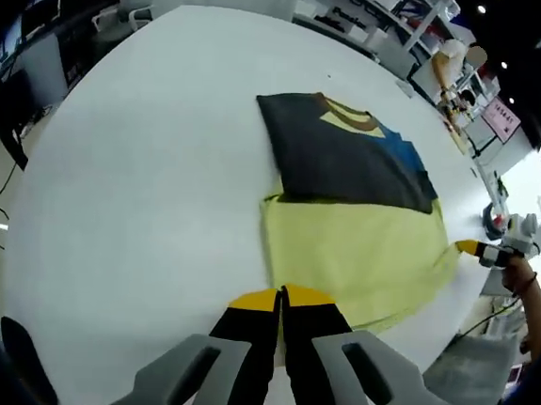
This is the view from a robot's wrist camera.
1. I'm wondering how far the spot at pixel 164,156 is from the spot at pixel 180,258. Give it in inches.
~3.5 inches
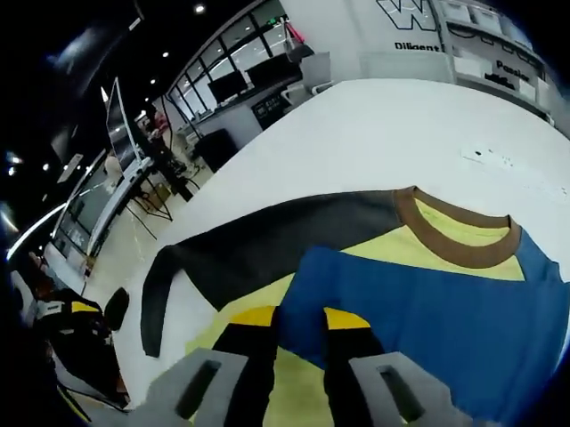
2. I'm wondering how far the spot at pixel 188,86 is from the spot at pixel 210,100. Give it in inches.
~42.7 inches
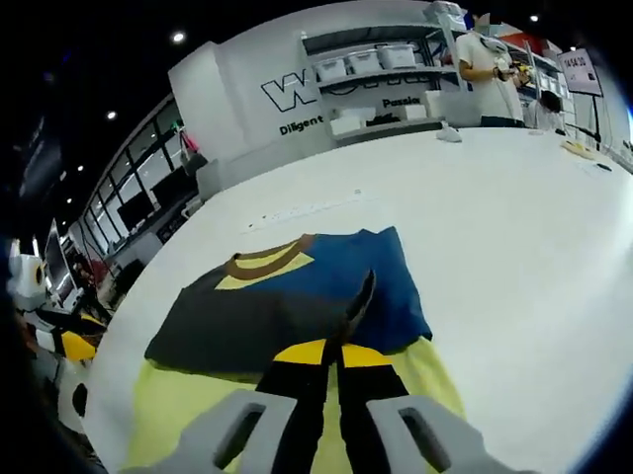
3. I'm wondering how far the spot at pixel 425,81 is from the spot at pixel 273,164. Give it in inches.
~94.3 inches
